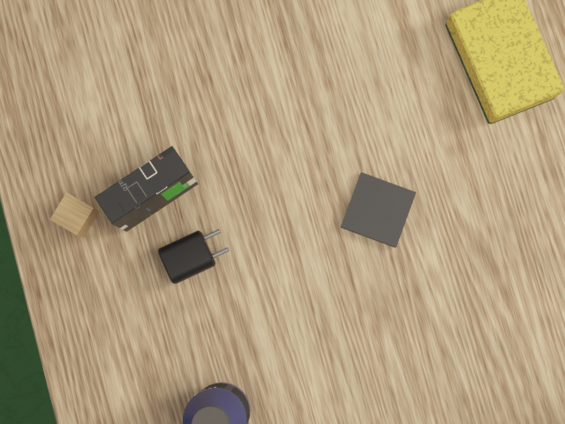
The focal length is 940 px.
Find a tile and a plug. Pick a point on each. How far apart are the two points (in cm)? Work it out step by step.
Tile: pixel (378, 209), depth: about 89.2 cm
Plug: pixel (189, 256), depth: about 87.4 cm
Gap across the image: about 18.2 cm
Depth gap = 89.2 - 87.4 = 1.8 cm
Distance = sqrt(gap across the image^2 + depth gap^2) = sqrt(18.2^2 + 1.8^2) = 18.3 cm
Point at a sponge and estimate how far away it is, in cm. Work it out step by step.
Position in the image: (503, 56)
Opposite edges: (465, 71), (541, 38)
Size in pixels = sqrt((541 - 465)^2 + (71 - 38)^2) = 83 px
True size: about 7.6 cm
Depth = focal length * true size / size in pixels = 940 * 7.6 / 83 = 86.1 cm
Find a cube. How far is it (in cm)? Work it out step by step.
Position in the image: (74, 215)
Opposite edges: (58, 206), (91, 225)
Size in pixels = sqrt((91 - 58)^2 + (225 - 206)^2) = 38 px
True size: about 3.6 cm
Depth = focal length * true size / size in pixels = 940 * 3.6 / 38 = 89.1 cm
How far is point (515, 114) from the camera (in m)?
0.906
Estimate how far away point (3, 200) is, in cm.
90.7
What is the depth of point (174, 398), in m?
0.884
